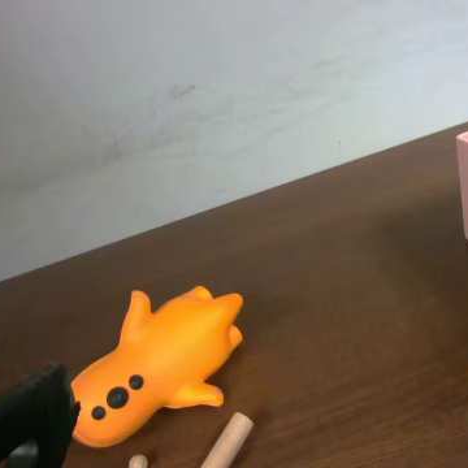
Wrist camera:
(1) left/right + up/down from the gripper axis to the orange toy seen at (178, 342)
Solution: Left by 7.3 cm, then down by 13.5 cm
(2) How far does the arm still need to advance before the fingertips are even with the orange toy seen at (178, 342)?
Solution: 17.2 cm
